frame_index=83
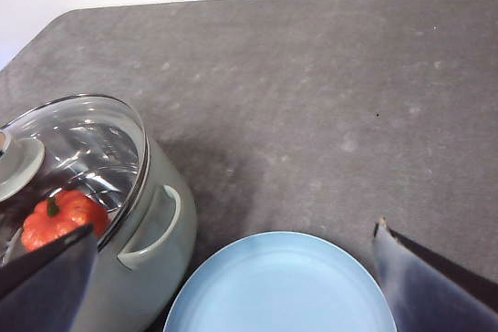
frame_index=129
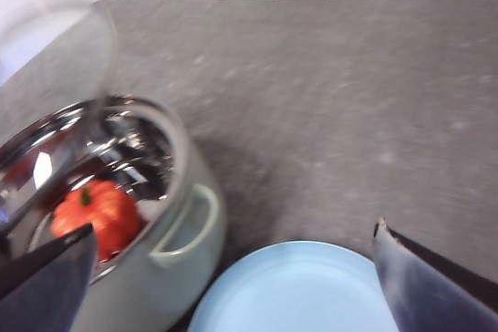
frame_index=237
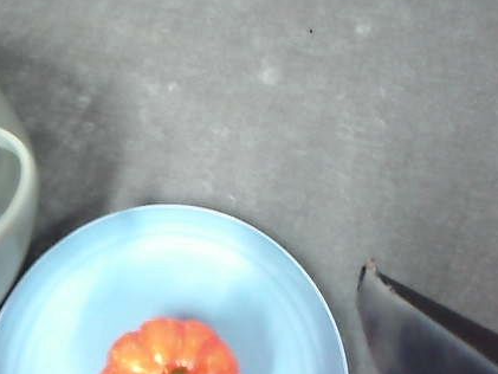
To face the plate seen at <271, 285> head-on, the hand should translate 6.1 centimeters right and 10.9 centimeters down.
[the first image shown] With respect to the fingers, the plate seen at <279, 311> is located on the right.
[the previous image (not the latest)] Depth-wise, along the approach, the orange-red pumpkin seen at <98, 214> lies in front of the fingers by 21.7 centimeters.
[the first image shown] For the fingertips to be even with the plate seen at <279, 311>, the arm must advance 18.5 centimeters.
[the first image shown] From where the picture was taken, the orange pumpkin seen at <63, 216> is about 38.7 centimeters away.
